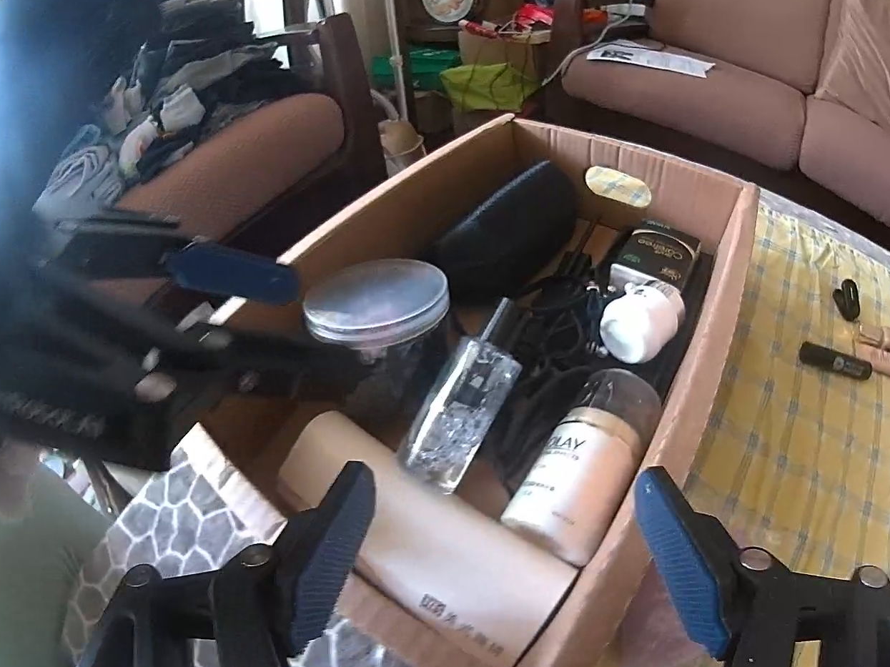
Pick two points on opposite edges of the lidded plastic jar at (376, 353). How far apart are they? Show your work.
True span ≈ 9.6 cm
Edges: (376, 260), (376, 420)
Apparent span = 420 - 260 = 160 px
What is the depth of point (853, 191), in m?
0.678
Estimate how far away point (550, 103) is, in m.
1.045
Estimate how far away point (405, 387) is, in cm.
23.4
